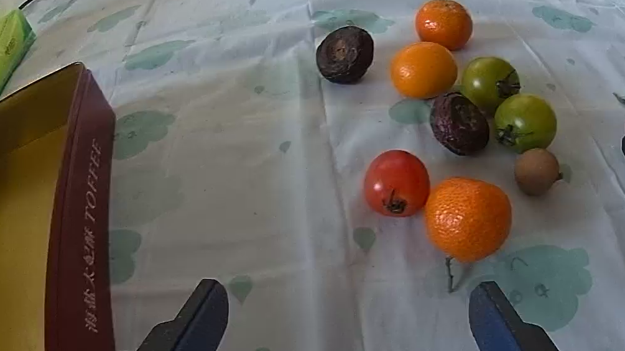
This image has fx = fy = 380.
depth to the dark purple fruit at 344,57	0.230 metres
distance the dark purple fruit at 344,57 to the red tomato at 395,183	0.103 metres
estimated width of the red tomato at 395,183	0.029 metres
